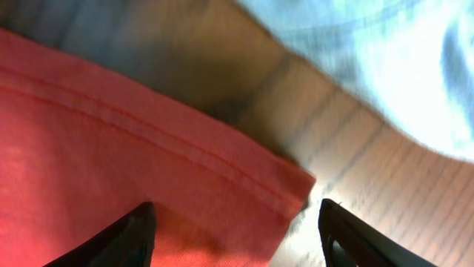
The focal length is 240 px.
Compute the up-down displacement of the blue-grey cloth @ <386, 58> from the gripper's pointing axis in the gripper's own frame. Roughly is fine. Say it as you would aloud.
up six centimetres
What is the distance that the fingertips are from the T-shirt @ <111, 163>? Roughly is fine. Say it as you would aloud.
five centimetres
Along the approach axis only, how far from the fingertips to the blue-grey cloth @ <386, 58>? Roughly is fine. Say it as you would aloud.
one centimetre
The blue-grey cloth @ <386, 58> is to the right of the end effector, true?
yes
